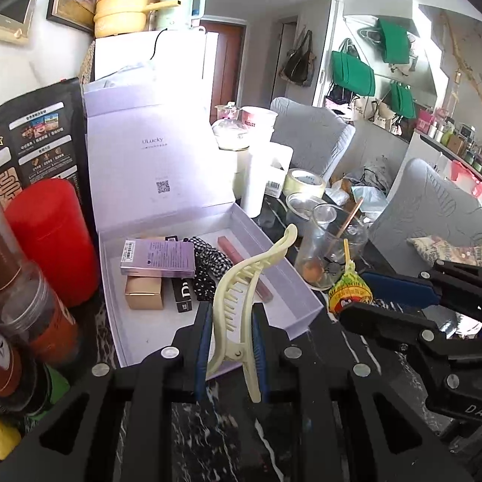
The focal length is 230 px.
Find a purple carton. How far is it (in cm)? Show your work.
Position in the image: (159, 258)
Edges: (121, 257), (195, 259)
Apparent size = √((195 - 121)² + (259 - 257)²) = 74 px
Real size ≈ 9.1 cm
Depth = focal length · real size / apparent size = 230 · 9.1 / 74 = 28.3 cm
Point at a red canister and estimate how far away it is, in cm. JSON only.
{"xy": [51, 239], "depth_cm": 18.6}
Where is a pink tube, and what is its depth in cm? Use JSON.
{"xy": [231, 250], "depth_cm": 35.2}
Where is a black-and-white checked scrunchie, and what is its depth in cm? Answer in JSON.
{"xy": [209, 271], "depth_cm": 32.4}
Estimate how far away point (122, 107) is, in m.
0.322
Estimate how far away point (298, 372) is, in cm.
6.7
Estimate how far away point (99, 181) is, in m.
0.296
